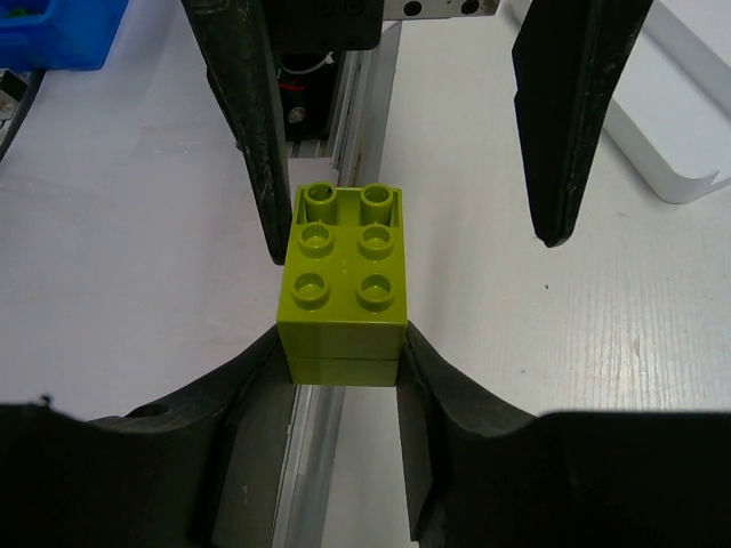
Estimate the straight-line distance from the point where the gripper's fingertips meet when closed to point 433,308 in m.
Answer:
0.221

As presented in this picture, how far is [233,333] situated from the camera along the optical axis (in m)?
0.402

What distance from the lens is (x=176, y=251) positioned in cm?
45.4

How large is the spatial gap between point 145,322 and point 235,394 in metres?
0.398

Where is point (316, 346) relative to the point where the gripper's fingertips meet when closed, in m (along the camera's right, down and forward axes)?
(-0.006, 0.001, -0.032)

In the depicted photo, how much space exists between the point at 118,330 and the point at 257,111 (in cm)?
40.8

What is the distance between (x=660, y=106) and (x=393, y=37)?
0.882 feet

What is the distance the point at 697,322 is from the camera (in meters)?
0.305

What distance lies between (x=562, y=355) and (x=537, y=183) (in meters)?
0.221

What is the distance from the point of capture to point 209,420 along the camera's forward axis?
0.070 m

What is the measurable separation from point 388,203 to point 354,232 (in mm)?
13

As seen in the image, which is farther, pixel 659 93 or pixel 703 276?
pixel 659 93

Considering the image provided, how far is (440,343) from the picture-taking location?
0.351 m

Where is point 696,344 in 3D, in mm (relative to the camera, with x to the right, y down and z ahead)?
(225, 43, 301)

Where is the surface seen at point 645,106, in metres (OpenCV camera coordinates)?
(0.230, -0.143, 0.364)

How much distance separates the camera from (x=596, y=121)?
0.382 ft

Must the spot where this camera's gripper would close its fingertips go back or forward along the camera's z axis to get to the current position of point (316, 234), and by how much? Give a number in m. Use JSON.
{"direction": "back", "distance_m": 0.026}

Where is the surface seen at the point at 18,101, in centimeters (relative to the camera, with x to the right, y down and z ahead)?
(-49.5, -25.6, 63.1)

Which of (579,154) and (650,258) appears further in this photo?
(650,258)

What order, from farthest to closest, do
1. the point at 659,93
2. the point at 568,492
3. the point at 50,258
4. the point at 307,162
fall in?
the point at 50,258, the point at 307,162, the point at 659,93, the point at 568,492

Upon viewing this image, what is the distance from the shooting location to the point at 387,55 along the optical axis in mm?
470

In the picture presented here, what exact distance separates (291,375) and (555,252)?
281 millimetres

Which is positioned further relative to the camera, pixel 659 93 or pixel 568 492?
pixel 659 93

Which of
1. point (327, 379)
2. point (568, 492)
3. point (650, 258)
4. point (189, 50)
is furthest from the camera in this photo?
point (189, 50)

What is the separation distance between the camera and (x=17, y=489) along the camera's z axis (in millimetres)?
34

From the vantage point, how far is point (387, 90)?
0.454 m

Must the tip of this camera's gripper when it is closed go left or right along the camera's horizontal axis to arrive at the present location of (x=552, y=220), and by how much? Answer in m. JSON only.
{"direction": "right", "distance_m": 0.061}
